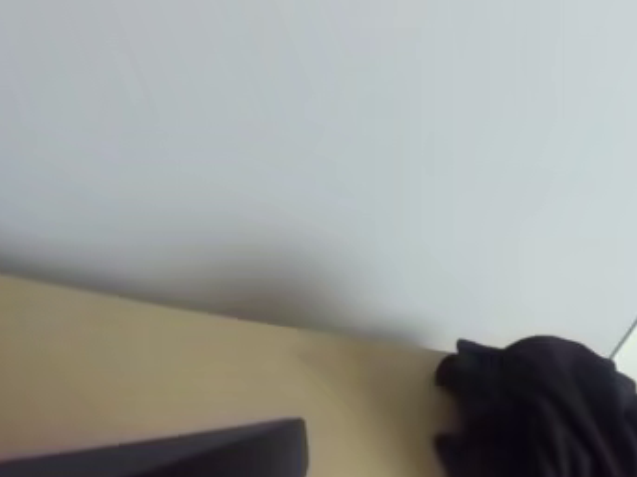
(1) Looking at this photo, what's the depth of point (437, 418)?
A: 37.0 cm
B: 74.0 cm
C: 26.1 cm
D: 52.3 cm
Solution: D
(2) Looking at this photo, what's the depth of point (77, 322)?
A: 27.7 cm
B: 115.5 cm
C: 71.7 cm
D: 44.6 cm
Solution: D
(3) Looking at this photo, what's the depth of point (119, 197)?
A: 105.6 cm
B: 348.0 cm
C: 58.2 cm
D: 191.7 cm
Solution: C
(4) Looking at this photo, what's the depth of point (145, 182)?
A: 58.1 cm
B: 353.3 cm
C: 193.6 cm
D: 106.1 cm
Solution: A
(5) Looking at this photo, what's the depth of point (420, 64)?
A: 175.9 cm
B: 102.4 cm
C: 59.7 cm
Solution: C
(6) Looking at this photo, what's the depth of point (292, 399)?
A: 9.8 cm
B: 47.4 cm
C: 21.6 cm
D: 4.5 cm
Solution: B
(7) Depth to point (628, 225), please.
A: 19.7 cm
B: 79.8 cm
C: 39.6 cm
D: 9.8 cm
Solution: B
